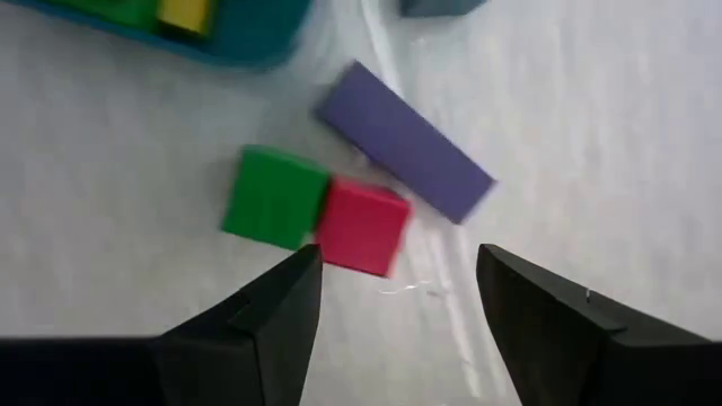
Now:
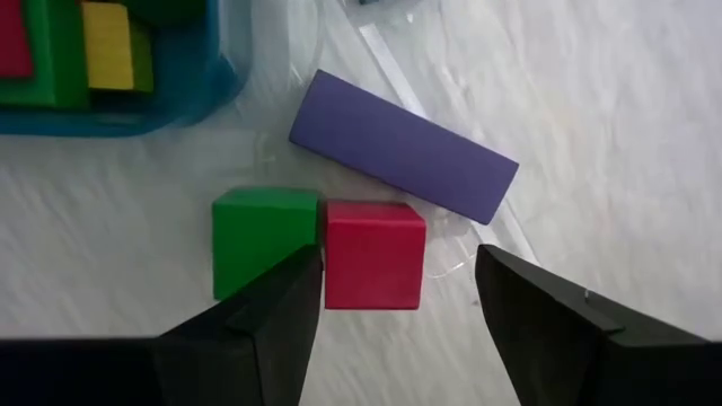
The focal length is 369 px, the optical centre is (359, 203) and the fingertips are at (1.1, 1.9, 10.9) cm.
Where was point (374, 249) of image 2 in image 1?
[365, 218]
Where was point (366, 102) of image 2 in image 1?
[387, 98]
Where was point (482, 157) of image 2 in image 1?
[466, 168]
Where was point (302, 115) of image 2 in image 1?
[335, 96]
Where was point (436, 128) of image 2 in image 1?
[437, 134]
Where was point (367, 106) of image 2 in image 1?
[387, 102]
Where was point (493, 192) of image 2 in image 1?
[468, 198]
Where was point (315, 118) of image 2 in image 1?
[346, 101]
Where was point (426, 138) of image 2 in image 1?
[428, 140]
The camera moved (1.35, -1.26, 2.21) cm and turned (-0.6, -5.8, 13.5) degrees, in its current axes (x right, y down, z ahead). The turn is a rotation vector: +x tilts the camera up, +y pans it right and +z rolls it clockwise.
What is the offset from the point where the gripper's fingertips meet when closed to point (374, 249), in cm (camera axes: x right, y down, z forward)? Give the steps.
Match in image 1: (365, 218)
Lens distortion: small
With the camera's turn undone = (365, 218) rotated by (0.6, 5.8, -13.5) degrees = (405, 208)
Parallax in y = 208 - 249 = -41 px
Pixels from centre = 208 - 203 = 5 px
Depth = (focal length × move down - pixels from centre × move ahead) / parallax = (369 × (-1.26) - 5 × 2.21) / (-41) = (-464.94 - 11.05) / (-41) = -475.99 / (-41) = 11.6 cm
Right of the camera = (x - centre x) × depth / focal length = (374 - 359) × 11.6 / 369 = 0.5 cm
Down from the camera = (y - centre y) × depth / focal length = (249 - 203) × 11.6 / 369 = 1.4 cm
Offset = (right, down, depth) - fingertips = (0.5, 1.4, 11.6) - (1.1, 1.9, 10.9) = (-0.6, -0.5, 0.7) cm
Between the fingers? maybe
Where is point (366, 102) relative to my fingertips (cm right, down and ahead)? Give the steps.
Match in image 1: (387, 98)
Lens distortion: small
With the camera's turn undone = (387, 98) rotated by (0.6, 5.8, -13.5) degrees = (399, 85)
Parallax in x = 399 - 366 = 33 px
Pixels from centre = 399 - 359 = 40 px
Depth = (focal length × move right - pixels from centre × move ahead) / parallax = (369 × 1.35 - 40 × 2.21) / 33 = (498.15 - 88.4) / 33 = 409.75 / 33 = 12.4 cm
Right of the camera = (x - centre x) × depth / focal length = (366 - 359) × 12.4 / 369 = 0.2 cm
Down from the camera = (y - centre y) × depth / focal length = (102 - 203) × 12.4 / 369 = -3.4 cm
Offset = (right, down, depth) - fingertips = (0.2, -3.4, 12.4) - (1.1, 1.9, 10.9) = (-0.9, -5.3, 1.5) cm
Between the fingers? no
